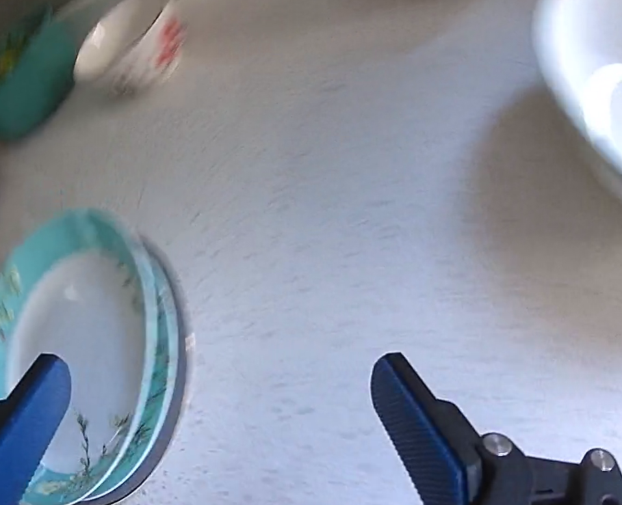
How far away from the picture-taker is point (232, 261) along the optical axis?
23.7 centimetres

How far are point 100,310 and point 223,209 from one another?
0.380 ft

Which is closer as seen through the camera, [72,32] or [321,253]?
[321,253]

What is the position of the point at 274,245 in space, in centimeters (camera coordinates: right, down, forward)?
(-2.0, -0.4, 23.0)

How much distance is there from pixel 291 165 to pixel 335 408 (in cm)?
13.9

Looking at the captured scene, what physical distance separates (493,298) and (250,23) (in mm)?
282

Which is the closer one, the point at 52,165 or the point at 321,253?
the point at 321,253

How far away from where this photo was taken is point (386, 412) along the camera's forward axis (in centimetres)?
9.2

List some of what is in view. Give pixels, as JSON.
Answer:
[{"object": "red-flowered bowl", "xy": [134, 44]}]

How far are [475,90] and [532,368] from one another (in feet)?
0.488

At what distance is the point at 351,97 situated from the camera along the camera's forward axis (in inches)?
9.67

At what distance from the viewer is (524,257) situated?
0.177 m

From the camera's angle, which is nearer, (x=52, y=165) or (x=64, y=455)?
(x=64, y=455)

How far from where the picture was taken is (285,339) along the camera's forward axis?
20.9 centimetres

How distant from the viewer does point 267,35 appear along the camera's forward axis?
29.7 centimetres

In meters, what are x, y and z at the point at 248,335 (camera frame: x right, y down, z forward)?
(-0.033, 0.044, 0.217)

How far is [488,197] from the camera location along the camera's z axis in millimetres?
193

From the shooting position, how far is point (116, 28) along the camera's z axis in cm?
33.0
